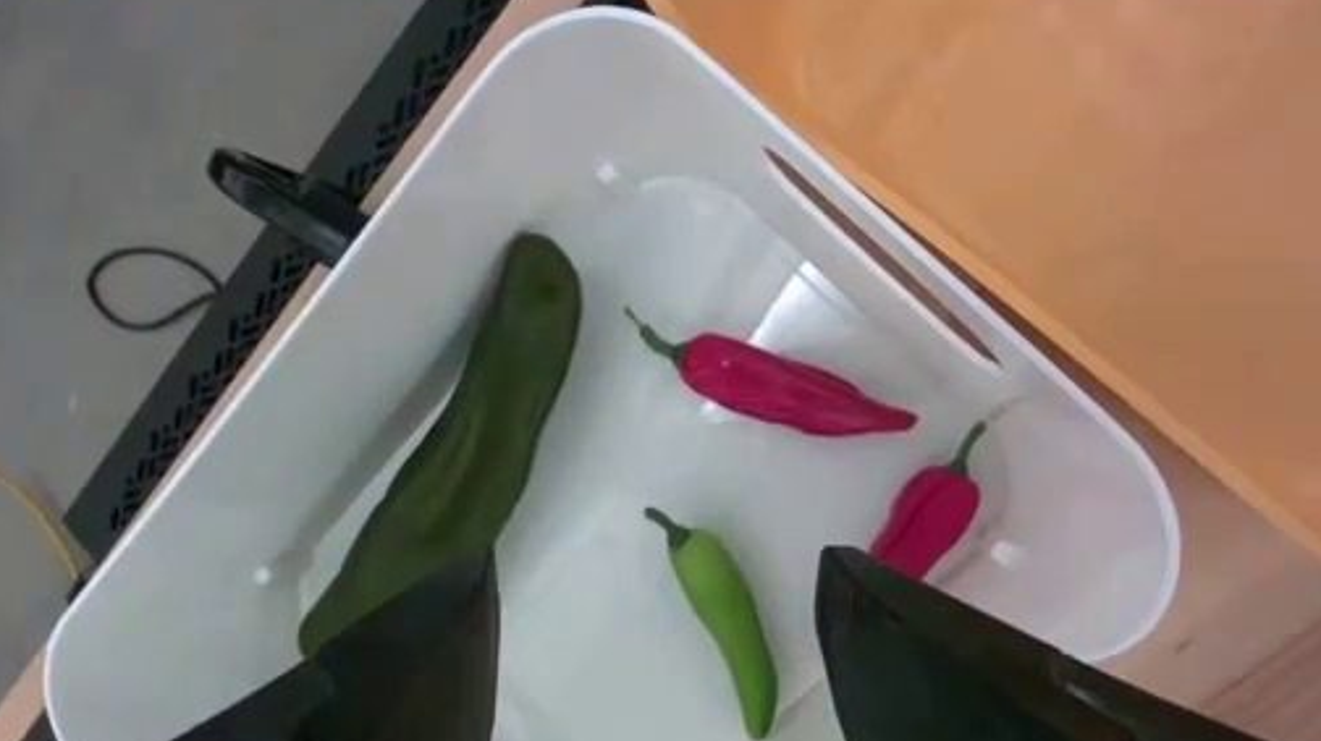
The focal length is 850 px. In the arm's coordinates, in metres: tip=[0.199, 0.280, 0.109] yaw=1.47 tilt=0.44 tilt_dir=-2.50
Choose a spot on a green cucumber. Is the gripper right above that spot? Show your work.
Green cucumber: at (467, 449)
Where the gripper would land: (755, 507)
Gap right in the picture: about -0.064 m
Gap up in the picture: about 0.016 m
Picture right, in the arm's axes = (cos(yaw), sin(yaw)) = (cos(1.47), sin(1.47)) = (0.101, 0.995)
Picture up, in the arm's axes = (-sin(yaw), cos(yaw)) = (-0.995, 0.101)
Move = gap right * picture right + gap up * picture up = -0.064 * (0.101, 0.995) + 0.016 * (-0.995, 0.101) = (-0.022, -0.062) m
Goal = tip + move = (0.199, 0.280) + (-0.022, -0.062) = (0.177, 0.218) m
Length of the move = sqrt((-0.022)^2 + (-0.062)^2) = 0.066 m
Lined up (within 0.02 m)? 0.066 >= 0.02, so no
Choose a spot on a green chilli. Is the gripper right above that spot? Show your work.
Green chilli: at (727, 616)
Where the gripper would land: (755, 507)
Gap right in the picture: about -0.006 m
Gap up in the picture: about -0.026 m
Picture right, in the arm's axes = (cos(yaw), sin(yaw)) = (cos(1.47), sin(1.47)) = (0.101, 0.995)
Picture up, in the arm's axes = (-sin(yaw), cos(yaw)) = (-0.995, 0.101)
Move = gap right * picture right + gap up * picture up = -0.006 * (0.101, 0.995) + (-0.026) * (-0.995, 0.101) = (0.025, -0.009) m
Goal = tip + move = (0.199, 0.280) + (0.025, -0.009) = (0.224, 0.271) m
Length of the move = sqrt(0.025^2 + (-0.009)^2) = 0.027 m
Lined up (within 0.02 m)? 0.027 >= 0.02, so no
